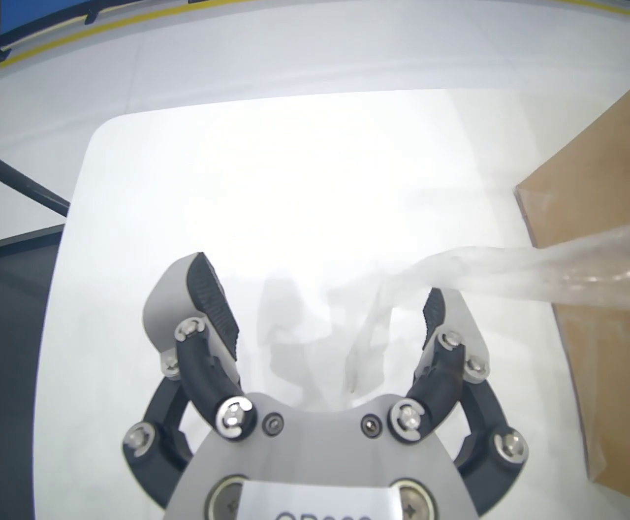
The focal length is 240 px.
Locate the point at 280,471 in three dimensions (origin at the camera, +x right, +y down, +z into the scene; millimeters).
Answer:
(-9, 48, 51)

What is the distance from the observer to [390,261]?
188mm

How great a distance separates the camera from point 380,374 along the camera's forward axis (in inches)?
6.43

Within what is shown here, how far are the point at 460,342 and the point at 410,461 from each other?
0.153 ft

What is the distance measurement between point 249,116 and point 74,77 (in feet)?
5.918

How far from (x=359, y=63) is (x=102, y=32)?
1592mm

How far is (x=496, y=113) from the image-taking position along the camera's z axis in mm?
237

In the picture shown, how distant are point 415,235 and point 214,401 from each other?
0.591ft

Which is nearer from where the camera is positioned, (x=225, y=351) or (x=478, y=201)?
(x=225, y=351)

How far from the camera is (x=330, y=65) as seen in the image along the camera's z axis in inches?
44.85

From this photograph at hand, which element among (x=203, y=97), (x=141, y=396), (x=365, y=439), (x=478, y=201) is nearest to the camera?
(x=365, y=439)

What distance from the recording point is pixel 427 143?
22.4 centimetres

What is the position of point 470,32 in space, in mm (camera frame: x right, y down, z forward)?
(864, -1322, 1239)

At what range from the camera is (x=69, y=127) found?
3.407 ft

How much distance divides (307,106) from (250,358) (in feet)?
0.794

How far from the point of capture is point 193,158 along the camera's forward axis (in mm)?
219

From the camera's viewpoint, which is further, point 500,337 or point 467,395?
point 500,337

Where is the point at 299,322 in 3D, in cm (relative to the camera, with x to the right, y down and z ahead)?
(-1.6, 4.6, 17.4)

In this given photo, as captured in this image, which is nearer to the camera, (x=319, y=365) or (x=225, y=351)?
(x=225, y=351)

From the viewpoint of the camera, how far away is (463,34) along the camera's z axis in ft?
4.043

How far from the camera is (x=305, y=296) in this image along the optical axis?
18.0 cm

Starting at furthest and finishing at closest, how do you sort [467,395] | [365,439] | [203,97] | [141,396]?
[203,97] → [141,396] → [467,395] → [365,439]

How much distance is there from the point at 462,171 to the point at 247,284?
0.708 ft
